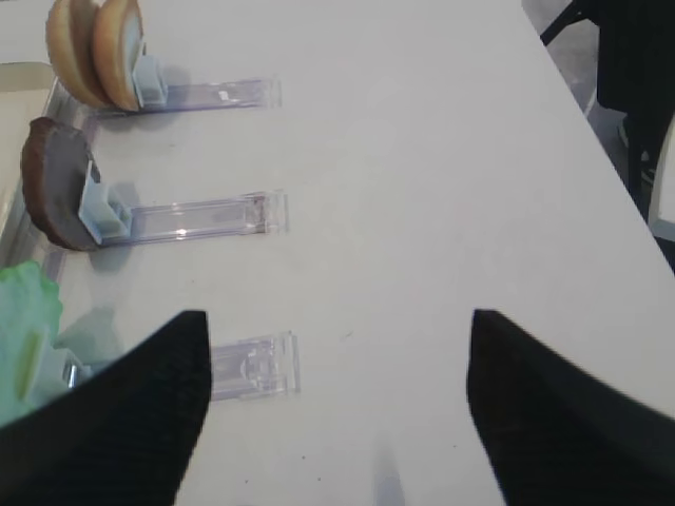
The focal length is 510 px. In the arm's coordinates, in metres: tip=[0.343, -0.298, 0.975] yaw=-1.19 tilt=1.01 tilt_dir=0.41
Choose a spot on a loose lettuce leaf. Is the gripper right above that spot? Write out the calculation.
Loose lettuce leaf: pixel (26, 315)
Going straight down, the gripper lands at: (349, 498)
Error right in the image ~ -0.174 m
Error up in the image ~ 0.080 m
Image right, in the arm's axes = (cos(yaw), sin(yaw)) = (cos(-1.19), sin(-1.19)) = (0.372, -0.928)
Image up, in the arm's axes = (-sin(yaw), cos(yaw)) = (0.928, 0.372)
Move = error right * image right + error up * image up = -0.174 * (0.372, -0.928) + 0.080 * (0.928, 0.372) = (0.010, 0.191) m
New position = tip + move = (0.343, -0.298) + (0.010, 0.191) = (0.353, -0.107) m
Length of the move = sqrt(0.010**2 + 0.191**2) = 0.191 m
Lined up (within 0.02 m)? 0.191 >= 0.02, so no
